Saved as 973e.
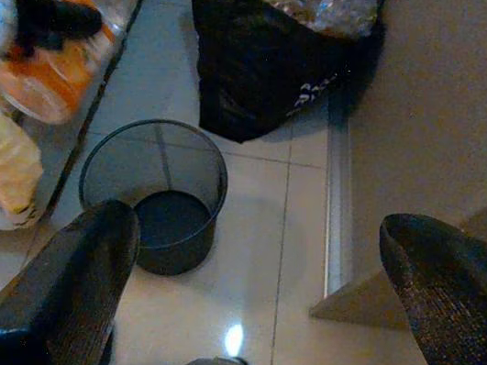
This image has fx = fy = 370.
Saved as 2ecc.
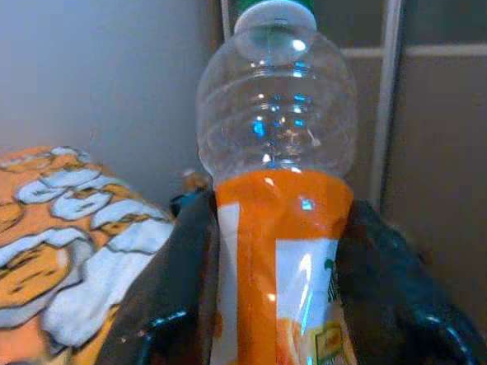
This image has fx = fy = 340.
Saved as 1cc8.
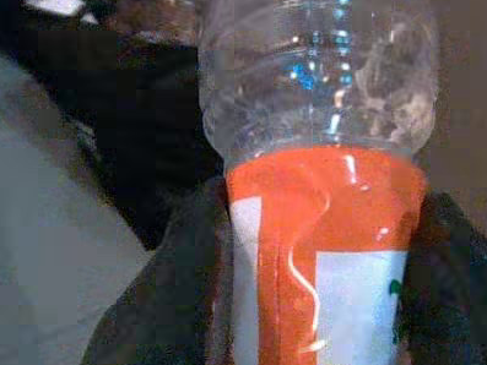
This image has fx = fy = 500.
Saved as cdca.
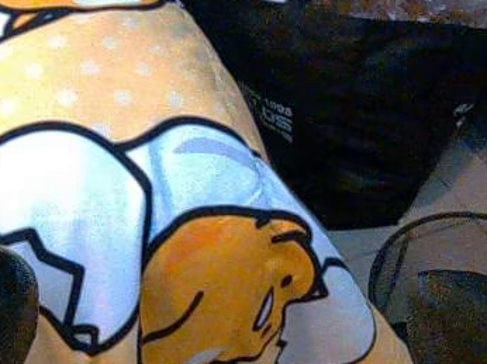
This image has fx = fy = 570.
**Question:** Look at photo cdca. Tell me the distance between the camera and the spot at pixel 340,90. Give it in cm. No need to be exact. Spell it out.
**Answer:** Ninety-two centimetres

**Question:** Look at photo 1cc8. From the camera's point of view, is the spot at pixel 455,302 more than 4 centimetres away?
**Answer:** Yes

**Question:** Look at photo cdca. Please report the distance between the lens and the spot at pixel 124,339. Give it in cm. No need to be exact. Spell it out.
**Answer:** Twenty-six centimetres

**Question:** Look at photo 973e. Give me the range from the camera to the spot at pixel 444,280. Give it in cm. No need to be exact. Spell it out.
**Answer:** Seven centimetres

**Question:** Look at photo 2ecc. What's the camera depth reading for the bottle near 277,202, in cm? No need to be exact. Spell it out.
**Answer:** Eight centimetres

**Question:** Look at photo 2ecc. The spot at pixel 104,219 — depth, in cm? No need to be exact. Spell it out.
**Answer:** Fifty-six centimetres

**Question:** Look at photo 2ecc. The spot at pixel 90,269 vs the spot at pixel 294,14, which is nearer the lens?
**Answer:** The spot at pixel 294,14

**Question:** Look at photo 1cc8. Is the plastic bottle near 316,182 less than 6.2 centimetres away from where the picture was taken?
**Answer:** No

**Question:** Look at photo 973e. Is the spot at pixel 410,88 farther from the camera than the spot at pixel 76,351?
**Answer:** Yes

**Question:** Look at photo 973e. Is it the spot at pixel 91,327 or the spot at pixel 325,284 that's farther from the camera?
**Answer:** The spot at pixel 325,284

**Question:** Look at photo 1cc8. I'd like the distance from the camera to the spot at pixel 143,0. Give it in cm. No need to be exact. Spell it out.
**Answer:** Seventy-nine centimetres

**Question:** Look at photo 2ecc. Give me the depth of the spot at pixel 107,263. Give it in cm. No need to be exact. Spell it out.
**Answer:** Forty-four centimetres

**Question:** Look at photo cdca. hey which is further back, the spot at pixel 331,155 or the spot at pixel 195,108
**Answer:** The spot at pixel 331,155

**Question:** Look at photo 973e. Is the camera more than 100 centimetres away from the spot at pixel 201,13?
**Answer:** No

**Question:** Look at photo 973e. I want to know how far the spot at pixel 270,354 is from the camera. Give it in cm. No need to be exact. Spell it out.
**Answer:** Seventy-two centimetres

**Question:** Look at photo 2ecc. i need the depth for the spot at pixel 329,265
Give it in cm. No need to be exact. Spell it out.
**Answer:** Eight centimetres

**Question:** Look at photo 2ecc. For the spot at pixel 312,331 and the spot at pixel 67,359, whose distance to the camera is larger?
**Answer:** The spot at pixel 67,359

